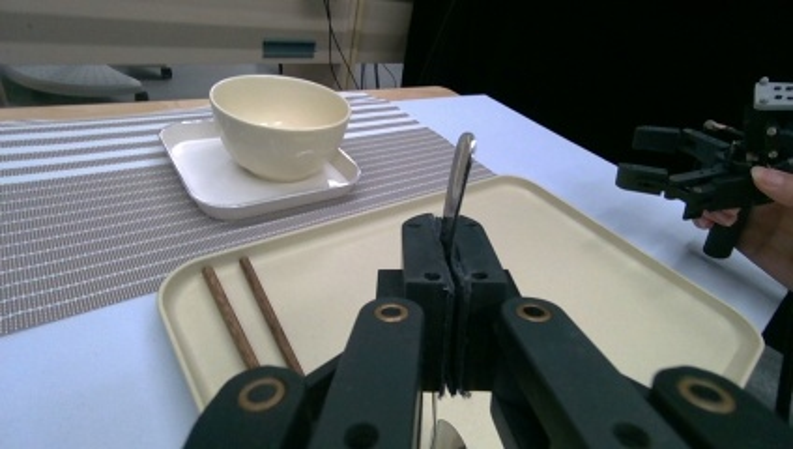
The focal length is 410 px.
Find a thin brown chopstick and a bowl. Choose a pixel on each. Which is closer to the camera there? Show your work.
Thin brown chopstick: pixel (257, 289), depth ≈ 25.9 cm
Bowl: pixel (281, 116), depth ≈ 40.8 cm
Comparison: 25.9 < 40.8
Answer: thin brown chopstick
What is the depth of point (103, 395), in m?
0.20
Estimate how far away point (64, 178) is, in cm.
31.7
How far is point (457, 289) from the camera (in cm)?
8.3
